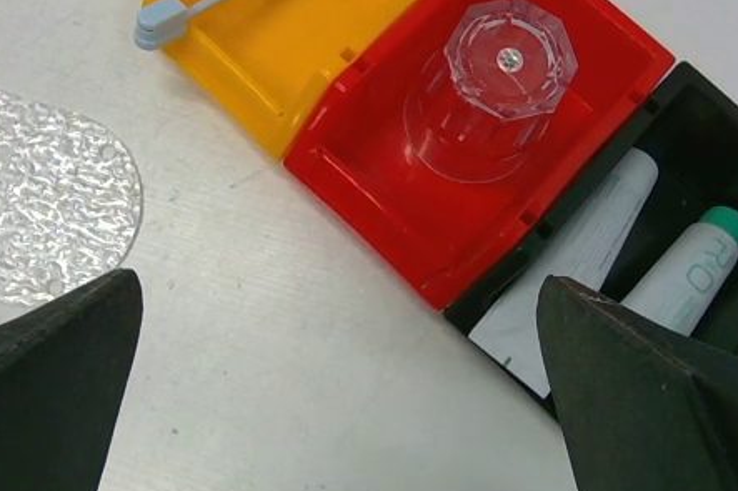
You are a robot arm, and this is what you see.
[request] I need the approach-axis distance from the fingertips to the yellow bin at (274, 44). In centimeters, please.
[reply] 26.5 cm.
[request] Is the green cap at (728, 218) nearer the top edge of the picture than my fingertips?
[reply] Yes.
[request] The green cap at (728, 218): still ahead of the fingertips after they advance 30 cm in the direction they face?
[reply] No.
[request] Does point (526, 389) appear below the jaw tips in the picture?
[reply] Yes.
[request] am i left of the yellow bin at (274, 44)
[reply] No.
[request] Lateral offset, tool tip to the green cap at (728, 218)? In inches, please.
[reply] Right by 8.7 in.
